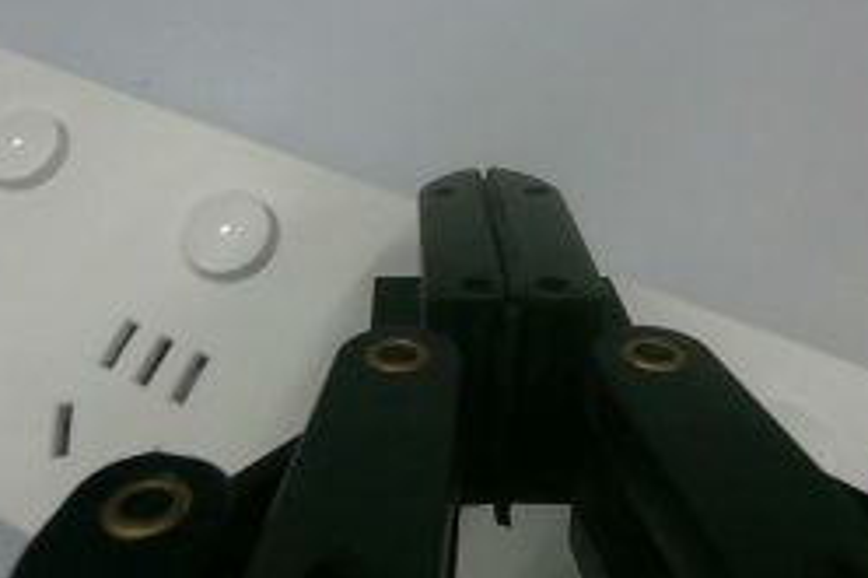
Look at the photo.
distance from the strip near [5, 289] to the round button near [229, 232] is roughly 3.7 cm
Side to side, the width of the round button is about 1.5 cm.
